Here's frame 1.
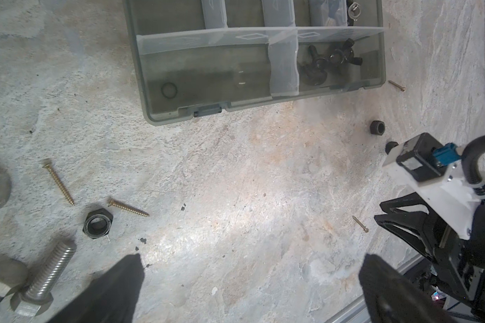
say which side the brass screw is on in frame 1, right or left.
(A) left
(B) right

(A)

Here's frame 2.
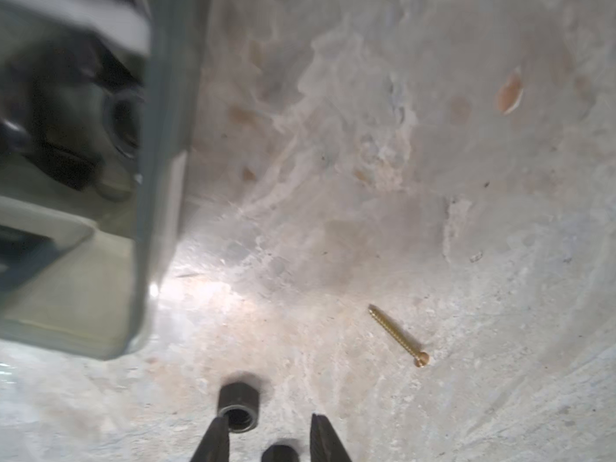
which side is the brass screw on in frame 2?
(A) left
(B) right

(B)

